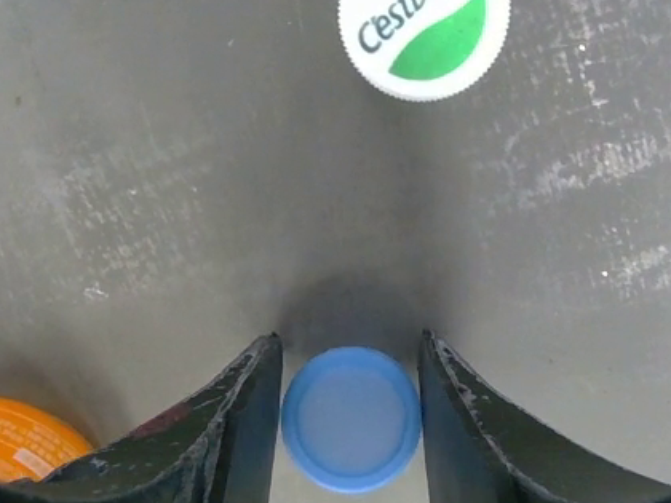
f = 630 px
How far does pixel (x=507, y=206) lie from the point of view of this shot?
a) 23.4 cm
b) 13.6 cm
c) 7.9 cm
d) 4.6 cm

b

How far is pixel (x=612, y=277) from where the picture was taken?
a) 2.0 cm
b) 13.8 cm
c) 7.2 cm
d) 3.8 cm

b

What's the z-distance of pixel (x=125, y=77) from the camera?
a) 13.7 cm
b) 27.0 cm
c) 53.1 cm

a

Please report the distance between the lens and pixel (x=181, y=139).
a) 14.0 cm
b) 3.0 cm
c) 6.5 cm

a

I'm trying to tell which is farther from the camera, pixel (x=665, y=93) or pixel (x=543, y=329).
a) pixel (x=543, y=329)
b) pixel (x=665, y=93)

a

